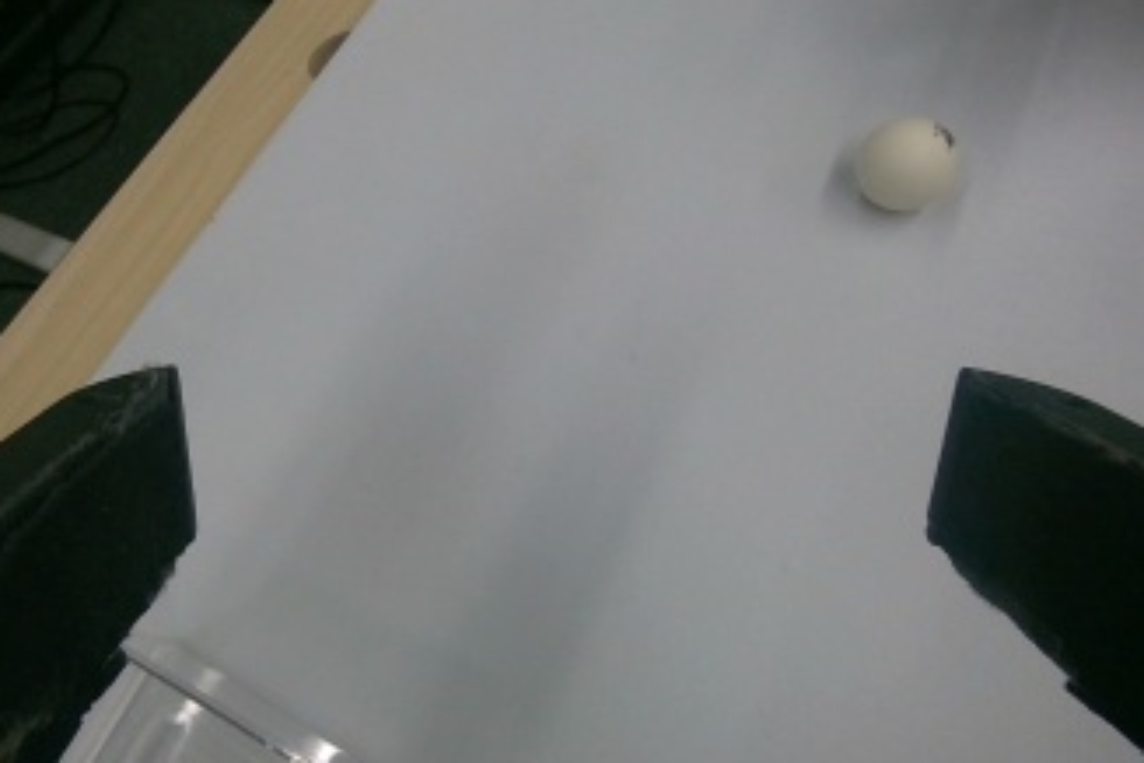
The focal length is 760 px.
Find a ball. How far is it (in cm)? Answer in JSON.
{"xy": [907, 166], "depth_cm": 31.8}
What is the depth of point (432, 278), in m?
0.383
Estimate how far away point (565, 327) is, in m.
0.355
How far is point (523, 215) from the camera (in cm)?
38.9
